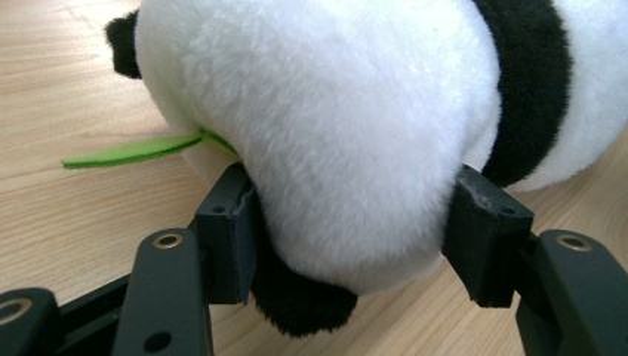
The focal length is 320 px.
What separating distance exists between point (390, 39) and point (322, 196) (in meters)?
0.049

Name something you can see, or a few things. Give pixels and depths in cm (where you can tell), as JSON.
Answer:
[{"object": "thin green felt leaf", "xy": [134, 150]}, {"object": "fur", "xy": [348, 149], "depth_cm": 7.7}]

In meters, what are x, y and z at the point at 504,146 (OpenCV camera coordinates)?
(0.073, -0.012, 0.123)

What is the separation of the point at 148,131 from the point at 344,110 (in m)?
0.127

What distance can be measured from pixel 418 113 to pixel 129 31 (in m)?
0.107

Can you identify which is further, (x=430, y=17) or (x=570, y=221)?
(x=570, y=221)

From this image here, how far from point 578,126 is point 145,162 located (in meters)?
0.186

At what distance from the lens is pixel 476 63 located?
0.101 m

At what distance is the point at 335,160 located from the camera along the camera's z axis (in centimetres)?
7.7

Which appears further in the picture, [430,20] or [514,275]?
[430,20]

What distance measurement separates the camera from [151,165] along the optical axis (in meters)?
0.153

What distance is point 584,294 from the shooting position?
5.3 centimetres

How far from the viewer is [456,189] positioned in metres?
0.084

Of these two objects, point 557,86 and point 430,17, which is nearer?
point 430,17

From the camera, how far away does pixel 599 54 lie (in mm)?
116

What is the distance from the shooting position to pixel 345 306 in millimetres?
89

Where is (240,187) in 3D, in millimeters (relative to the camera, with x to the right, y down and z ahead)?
(-19, 2, 83)

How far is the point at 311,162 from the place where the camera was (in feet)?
0.256
